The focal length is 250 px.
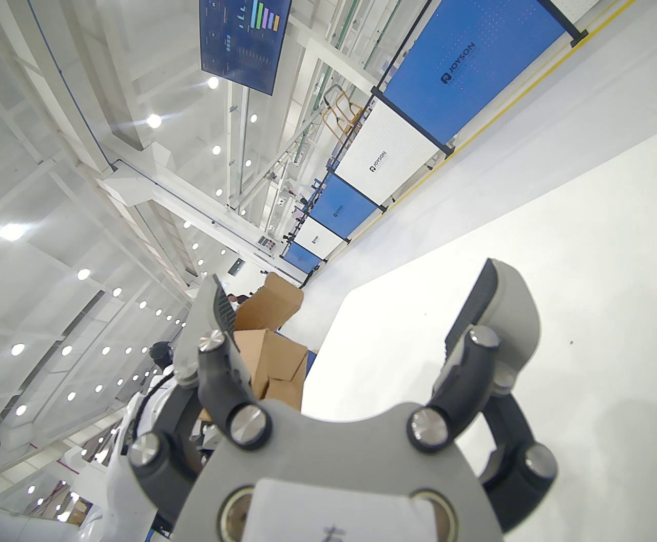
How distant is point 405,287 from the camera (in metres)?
0.615

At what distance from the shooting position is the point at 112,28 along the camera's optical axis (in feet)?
6.314

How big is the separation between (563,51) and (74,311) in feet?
23.770

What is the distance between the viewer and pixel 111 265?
14.266ft

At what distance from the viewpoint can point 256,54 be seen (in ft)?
8.040

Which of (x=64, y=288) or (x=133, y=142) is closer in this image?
(x=133, y=142)

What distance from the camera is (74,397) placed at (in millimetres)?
4452

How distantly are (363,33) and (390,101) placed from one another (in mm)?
1460

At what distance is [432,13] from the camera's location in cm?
195.6

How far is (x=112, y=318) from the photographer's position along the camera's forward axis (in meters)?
4.886

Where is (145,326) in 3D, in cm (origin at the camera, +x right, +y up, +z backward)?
(-447.6, -156.0, -563.3)

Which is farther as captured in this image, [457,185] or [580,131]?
[457,185]

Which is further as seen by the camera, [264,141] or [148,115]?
[264,141]

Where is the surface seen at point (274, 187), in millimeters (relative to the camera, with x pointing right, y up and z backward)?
(-1287, 1620, -5435)

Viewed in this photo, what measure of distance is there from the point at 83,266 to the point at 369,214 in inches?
191.01

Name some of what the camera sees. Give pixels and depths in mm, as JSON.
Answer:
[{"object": "hanging display screen", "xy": [242, 40], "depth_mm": 2371}]

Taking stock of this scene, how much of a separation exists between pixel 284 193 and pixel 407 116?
10.484 ft

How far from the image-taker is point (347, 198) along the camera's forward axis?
4182 mm
